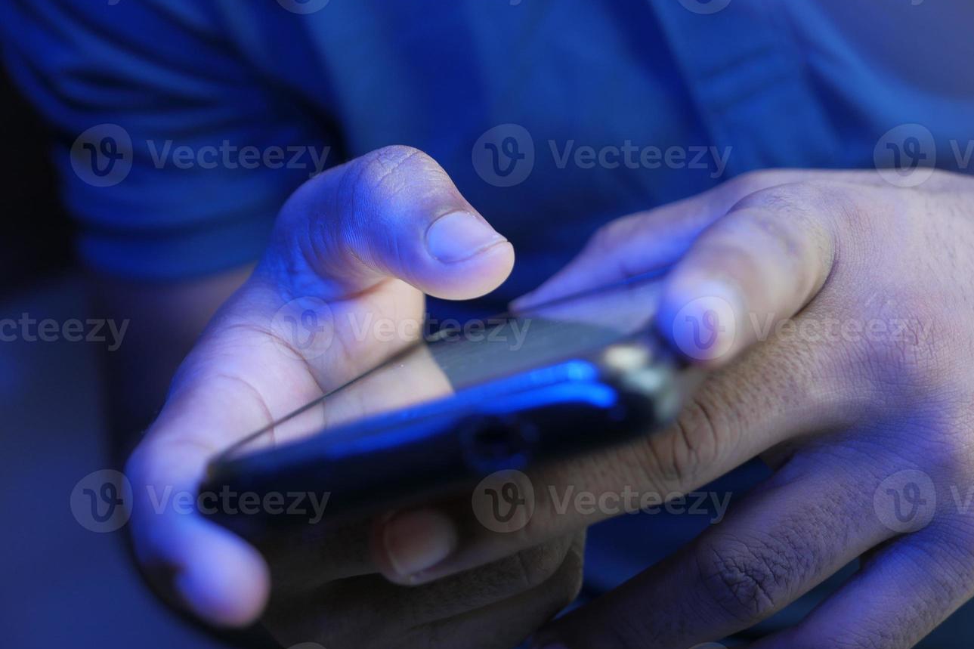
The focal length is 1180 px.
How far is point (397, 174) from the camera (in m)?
0.247
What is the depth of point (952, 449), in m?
0.240
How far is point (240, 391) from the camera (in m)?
0.237
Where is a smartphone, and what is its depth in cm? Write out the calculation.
Position in the image: (465, 408)
Edges: (202, 492), (665, 345)
Size in the image = √((665 − 202)² + (492 − 345)²) = 486 px
Physical size ≈ 7.4 cm
Distance = focal length × physical size / size in the image = 1180 × 7.4 / 486 = 18.0 cm
